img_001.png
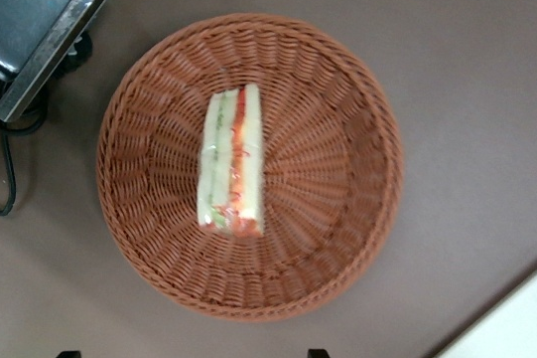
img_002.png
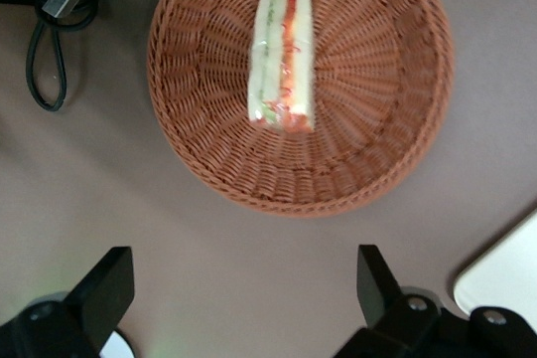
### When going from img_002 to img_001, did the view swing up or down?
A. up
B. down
A

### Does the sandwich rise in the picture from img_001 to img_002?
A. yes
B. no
A

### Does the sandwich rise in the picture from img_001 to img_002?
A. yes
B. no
A

